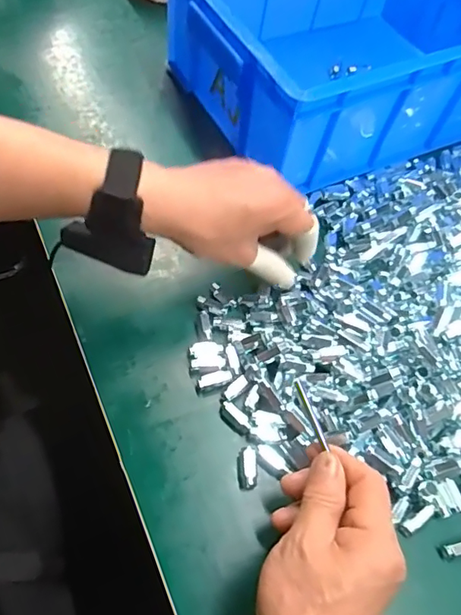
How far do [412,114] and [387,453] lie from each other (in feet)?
1.17

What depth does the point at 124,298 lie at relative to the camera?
0.44 meters

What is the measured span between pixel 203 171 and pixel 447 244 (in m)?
0.25

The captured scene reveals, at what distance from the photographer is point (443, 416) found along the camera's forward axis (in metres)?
0.40

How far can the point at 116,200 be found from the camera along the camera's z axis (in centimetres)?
33.6

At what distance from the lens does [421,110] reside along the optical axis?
0.54m

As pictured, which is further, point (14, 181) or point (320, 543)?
point (14, 181)

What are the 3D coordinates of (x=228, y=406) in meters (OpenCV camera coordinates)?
(-0.003, 0.076, 0.386)

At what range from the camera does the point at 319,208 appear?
1.663 feet

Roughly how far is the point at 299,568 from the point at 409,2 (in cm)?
69.0

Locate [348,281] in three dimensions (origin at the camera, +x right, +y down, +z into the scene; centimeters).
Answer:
(10.1, -2.2, 45.7)

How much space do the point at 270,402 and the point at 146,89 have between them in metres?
0.39

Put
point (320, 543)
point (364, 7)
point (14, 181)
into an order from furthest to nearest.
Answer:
point (364, 7) → point (14, 181) → point (320, 543)

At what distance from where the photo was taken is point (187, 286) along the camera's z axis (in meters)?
0.46

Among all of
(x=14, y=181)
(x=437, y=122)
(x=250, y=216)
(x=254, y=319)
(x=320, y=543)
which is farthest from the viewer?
(x=437, y=122)

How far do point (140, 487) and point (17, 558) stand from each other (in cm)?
17.6

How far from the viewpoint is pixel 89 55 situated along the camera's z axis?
0.62 meters

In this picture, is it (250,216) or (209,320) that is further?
(209,320)

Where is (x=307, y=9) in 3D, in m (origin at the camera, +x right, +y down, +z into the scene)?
(0.092, -0.368, 0.647)

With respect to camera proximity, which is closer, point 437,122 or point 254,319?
point 254,319

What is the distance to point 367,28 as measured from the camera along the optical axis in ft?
2.29

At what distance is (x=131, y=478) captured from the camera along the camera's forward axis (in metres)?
0.36

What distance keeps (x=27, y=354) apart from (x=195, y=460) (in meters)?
0.96
